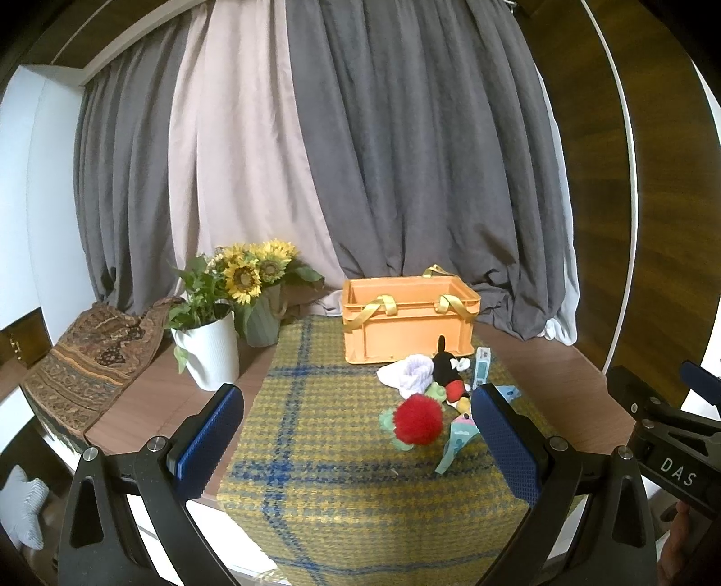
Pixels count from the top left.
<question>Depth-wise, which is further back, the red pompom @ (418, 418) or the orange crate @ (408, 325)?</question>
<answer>The orange crate</answer>
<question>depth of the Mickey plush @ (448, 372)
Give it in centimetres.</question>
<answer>46.0 cm</answer>
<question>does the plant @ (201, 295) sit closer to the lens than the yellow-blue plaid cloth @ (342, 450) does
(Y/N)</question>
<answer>N</answer>
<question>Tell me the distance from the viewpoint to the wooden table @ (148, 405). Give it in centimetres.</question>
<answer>45.7 cm</answer>
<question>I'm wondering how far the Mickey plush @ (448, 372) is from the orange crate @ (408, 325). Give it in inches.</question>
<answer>5.5 in</answer>
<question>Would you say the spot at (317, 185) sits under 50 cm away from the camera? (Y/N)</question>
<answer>N</answer>
